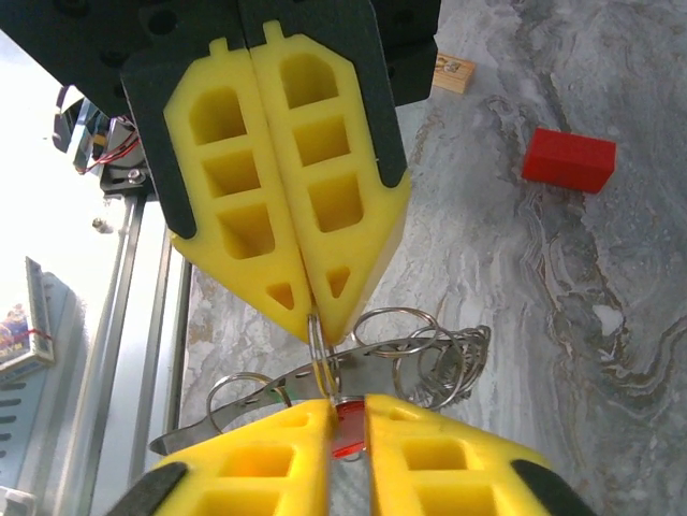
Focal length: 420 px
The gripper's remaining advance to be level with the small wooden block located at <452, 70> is 36.3 cm.
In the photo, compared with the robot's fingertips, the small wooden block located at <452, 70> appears higher.
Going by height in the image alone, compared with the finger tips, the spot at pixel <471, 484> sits lower.
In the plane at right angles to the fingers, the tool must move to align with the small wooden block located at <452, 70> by 10.2 cm to the right and 6.4 cm up.
